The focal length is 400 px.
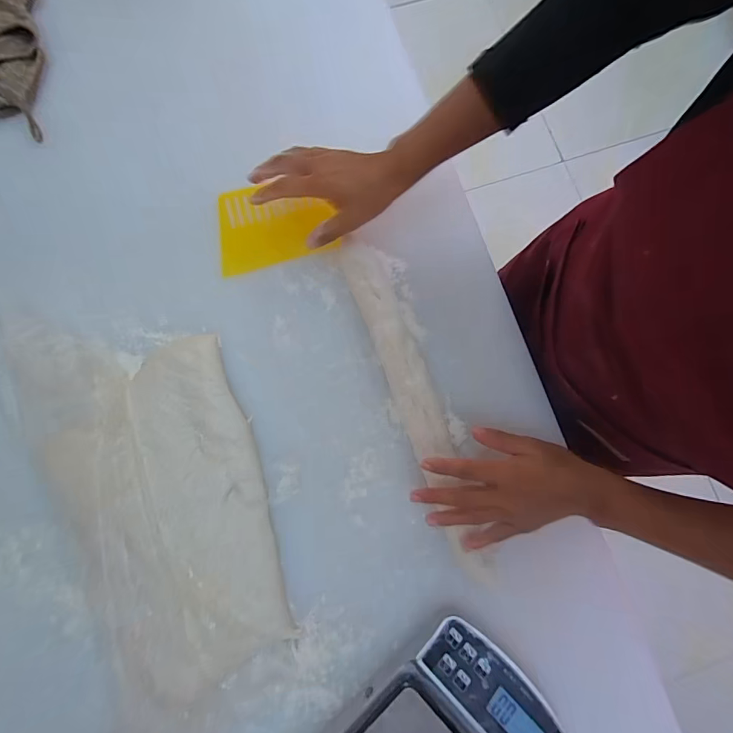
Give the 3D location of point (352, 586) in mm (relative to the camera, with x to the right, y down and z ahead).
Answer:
(-14, 229, 416)

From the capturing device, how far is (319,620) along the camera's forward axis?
40.7 cm

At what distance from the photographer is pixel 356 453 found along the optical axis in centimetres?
43.3

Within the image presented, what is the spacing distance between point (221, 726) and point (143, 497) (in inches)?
8.72

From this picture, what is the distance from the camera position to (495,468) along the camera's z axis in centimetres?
36.6

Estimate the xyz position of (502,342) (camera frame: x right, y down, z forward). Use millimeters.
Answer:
(150, -26, 438)

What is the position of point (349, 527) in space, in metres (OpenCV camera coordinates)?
(-0.018, 0.171, 0.423)

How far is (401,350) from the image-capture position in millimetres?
420

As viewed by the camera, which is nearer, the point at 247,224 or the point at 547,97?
the point at 547,97

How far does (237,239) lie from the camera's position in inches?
18.43

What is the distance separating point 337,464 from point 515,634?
89.7 cm

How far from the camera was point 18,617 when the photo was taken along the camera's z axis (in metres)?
0.407

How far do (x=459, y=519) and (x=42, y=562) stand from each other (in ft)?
1.413

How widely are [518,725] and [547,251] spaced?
1.564 ft

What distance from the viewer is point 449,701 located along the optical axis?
361 mm

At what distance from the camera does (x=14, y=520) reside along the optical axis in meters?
0.416

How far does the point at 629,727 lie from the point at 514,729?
71.2 centimetres

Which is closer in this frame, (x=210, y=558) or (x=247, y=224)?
(x=210, y=558)

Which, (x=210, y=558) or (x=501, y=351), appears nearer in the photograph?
(x=210, y=558)

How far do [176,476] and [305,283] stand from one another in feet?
0.808

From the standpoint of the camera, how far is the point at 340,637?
0.406 m
